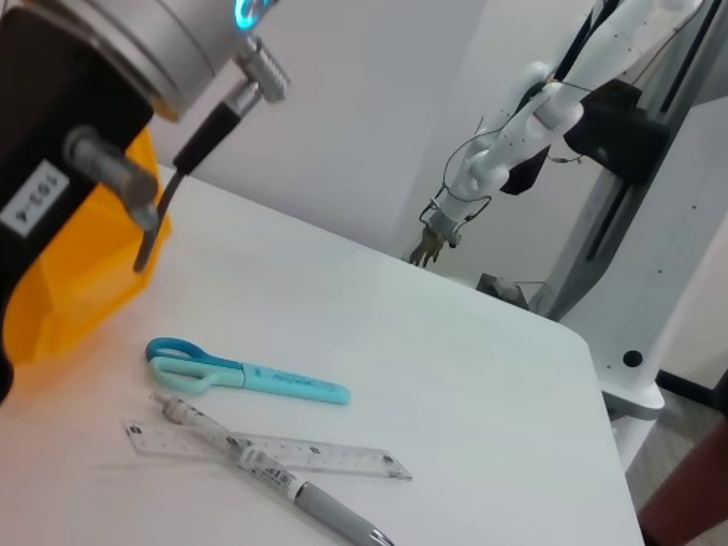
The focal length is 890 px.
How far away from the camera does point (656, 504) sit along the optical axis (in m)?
1.886

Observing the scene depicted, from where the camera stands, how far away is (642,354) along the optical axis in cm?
210.2

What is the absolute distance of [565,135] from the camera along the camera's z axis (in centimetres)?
209.6

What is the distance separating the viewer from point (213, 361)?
51.2cm

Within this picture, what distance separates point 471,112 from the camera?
2637 millimetres

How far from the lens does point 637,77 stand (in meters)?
2.064

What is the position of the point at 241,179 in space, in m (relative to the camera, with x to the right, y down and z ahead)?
(-0.115, -0.087, 0.839)

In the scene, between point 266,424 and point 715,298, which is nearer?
point 266,424

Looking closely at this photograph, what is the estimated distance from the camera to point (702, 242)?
6.518 feet

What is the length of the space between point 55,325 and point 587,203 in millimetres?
1937

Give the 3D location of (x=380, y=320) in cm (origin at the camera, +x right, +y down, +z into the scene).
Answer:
(1.3, 3.6, 67.5)

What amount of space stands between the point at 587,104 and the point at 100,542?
1.852 meters

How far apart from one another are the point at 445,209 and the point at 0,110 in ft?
6.277

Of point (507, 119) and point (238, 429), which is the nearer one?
point (238, 429)

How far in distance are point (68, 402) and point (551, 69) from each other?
77.31 inches

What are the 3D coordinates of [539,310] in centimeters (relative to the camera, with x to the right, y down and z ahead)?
(44.3, 9.5, 226.5)

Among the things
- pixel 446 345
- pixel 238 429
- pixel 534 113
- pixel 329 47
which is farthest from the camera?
pixel 534 113

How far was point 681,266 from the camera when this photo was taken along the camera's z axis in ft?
6.612

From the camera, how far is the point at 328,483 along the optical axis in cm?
45.3

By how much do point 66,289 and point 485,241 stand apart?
250.5 centimetres

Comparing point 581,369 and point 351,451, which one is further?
point 581,369

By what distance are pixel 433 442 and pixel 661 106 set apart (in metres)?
1.672

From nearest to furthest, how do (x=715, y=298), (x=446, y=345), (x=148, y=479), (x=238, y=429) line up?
(x=148, y=479) < (x=238, y=429) < (x=446, y=345) < (x=715, y=298)
